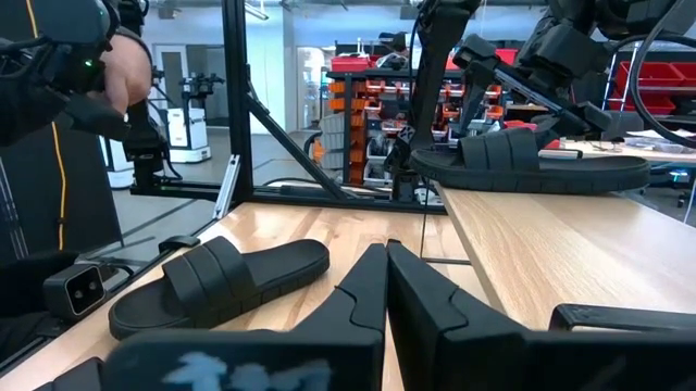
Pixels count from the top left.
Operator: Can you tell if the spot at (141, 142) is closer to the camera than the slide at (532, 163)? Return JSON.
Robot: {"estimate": false}
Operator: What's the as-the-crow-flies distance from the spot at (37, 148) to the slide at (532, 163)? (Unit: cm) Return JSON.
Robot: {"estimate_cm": 238}
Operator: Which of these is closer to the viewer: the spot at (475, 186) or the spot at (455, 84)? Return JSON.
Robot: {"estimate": "spot at (475, 186)"}
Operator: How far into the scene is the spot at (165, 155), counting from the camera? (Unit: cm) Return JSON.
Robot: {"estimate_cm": 80}
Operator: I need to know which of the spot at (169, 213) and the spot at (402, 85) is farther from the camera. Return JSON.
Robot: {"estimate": "spot at (169, 213)"}
